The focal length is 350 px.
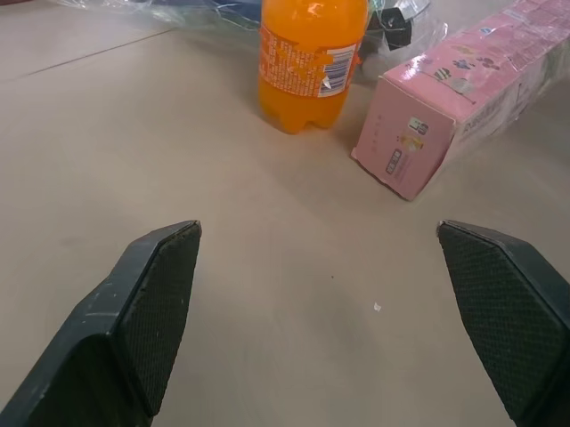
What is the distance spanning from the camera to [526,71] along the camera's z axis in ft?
0.686

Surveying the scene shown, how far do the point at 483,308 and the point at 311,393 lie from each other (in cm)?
8.2

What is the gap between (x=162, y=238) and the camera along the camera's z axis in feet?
0.259

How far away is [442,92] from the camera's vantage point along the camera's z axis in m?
0.182

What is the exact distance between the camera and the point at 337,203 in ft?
0.671

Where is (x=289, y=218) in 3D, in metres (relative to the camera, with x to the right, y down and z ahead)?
(0.002, 0.002, 0.192)

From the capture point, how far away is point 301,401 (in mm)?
133

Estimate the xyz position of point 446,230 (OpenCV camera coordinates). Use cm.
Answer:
(4.5, 0.4, 9.7)

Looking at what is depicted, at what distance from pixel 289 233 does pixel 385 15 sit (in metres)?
0.170

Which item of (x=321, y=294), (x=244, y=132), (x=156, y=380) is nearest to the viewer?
(x=156, y=380)

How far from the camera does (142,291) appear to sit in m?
0.064

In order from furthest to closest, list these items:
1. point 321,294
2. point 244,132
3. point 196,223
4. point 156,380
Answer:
point 244,132 → point 321,294 → point 196,223 → point 156,380

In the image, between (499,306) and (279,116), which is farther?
(279,116)

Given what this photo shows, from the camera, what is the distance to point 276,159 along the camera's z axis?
220mm

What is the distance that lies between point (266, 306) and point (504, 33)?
0.782ft

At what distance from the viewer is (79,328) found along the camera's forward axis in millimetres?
57

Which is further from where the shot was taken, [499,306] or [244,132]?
[244,132]

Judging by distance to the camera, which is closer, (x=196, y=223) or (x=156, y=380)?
(x=156, y=380)

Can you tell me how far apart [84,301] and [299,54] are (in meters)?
0.180

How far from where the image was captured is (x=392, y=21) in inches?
9.51

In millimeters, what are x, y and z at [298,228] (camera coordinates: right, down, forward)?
(7, 7, 188)

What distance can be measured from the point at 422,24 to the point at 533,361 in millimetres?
266
